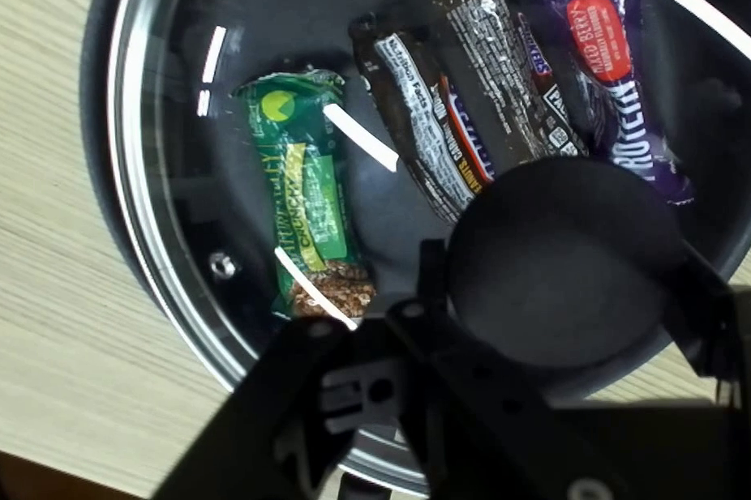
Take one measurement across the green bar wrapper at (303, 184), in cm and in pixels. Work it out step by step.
Actual size ≈ 10.5 cm
Opposite edges: (286, 73), (319, 289)
Size in pixels = √((319 - 286)² + (289 - 73)²) = 219 px
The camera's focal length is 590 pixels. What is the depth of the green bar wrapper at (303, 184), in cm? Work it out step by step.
Depth = focal length × actual size / size in pixels = 590 × 10.5 / 219 = 28.3 cm
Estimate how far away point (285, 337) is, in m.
0.113
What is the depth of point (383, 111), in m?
0.264
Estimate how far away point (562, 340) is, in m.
0.147
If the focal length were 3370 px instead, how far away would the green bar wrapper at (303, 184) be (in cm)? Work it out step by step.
Depth = focal length × actual size / size in pixels = 3370 × 10.5 / 219 = 161.6 cm
